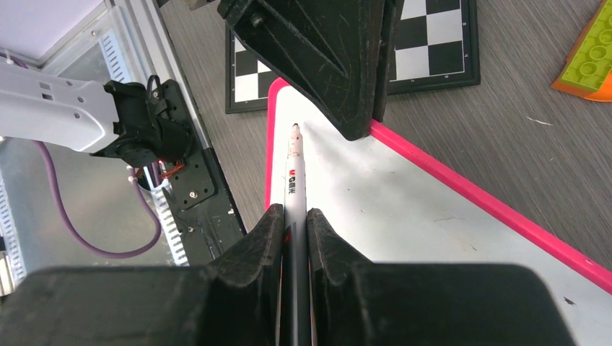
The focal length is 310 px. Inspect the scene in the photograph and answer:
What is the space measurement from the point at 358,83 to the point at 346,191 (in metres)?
0.088

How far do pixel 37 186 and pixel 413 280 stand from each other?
0.763 m

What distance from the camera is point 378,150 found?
168 mm

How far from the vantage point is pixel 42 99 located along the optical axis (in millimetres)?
269

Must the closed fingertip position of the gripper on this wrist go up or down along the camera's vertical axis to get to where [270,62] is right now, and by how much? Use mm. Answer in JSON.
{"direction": "up", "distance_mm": 70}

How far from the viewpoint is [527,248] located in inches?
5.55

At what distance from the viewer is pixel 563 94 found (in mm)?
322

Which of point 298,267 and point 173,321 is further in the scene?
point 298,267

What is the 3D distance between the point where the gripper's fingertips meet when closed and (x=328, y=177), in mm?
67

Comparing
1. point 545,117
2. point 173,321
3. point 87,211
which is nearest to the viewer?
point 173,321

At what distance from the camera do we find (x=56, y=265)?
562 millimetres

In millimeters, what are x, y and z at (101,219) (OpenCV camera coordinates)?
(-345, 73, 531)

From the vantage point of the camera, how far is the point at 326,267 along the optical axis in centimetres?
7.7

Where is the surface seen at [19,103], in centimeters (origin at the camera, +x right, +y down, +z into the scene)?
(-23.3, -6.1, 25.4)

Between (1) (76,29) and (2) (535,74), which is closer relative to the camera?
(2) (535,74)

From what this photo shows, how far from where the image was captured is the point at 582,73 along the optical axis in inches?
11.59

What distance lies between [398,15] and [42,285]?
145 millimetres

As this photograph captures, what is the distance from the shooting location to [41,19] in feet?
1.749

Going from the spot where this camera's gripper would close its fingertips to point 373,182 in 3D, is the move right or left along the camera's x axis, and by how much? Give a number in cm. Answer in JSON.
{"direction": "right", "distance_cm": 4.5}

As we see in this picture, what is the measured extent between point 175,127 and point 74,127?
149 millimetres

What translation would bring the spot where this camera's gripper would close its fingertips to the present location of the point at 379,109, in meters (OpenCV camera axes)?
(0.041, -0.051, 0.003)

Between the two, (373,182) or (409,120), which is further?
(409,120)

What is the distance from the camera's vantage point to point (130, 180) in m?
0.500

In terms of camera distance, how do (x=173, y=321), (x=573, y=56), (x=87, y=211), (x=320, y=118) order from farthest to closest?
(x=87, y=211), (x=573, y=56), (x=320, y=118), (x=173, y=321)

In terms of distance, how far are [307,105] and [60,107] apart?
244 millimetres

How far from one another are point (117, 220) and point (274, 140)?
0.425 metres

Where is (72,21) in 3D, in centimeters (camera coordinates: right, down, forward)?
(-41.4, -28.0, 55.6)
